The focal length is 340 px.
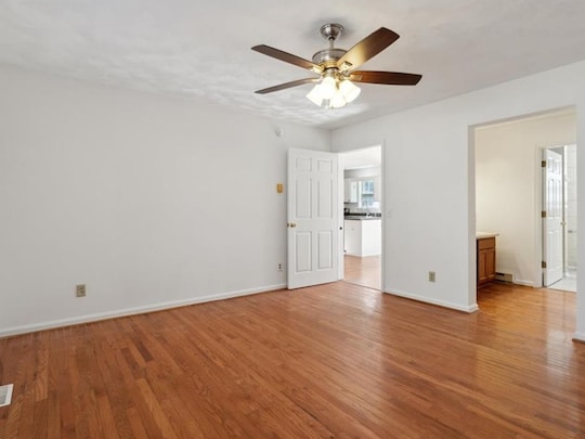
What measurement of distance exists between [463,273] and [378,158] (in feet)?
15.7

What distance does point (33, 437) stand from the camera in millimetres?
1833

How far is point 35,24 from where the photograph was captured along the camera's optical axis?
2448 mm

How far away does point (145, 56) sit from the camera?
291 centimetres

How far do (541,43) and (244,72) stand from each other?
2.47 m

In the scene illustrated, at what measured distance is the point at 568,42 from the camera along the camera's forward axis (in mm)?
2460

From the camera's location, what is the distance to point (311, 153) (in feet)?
16.5

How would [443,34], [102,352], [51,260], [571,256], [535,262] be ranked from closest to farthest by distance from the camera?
[443,34] < [102,352] < [51,260] < [535,262] < [571,256]

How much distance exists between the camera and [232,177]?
4483 millimetres

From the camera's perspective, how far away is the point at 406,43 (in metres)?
2.53

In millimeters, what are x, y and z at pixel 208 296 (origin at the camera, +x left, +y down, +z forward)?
(1048, 968, 4318)

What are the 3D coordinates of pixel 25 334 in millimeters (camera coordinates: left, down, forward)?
(2464, 1062, 3275)

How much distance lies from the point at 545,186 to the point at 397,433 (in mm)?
4617

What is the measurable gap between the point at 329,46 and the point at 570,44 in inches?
74.8

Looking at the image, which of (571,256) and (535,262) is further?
(571,256)

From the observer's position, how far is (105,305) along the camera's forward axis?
3.67 metres

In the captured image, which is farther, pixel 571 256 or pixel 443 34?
pixel 571 256

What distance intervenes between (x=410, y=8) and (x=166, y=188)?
309cm

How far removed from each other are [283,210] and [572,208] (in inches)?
208

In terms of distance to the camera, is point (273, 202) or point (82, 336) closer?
point (82, 336)

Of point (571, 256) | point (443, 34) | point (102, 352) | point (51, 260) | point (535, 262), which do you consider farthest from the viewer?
point (571, 256)

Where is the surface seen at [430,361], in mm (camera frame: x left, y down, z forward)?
(-1062, 1085, 2520)

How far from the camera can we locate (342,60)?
6.96ft
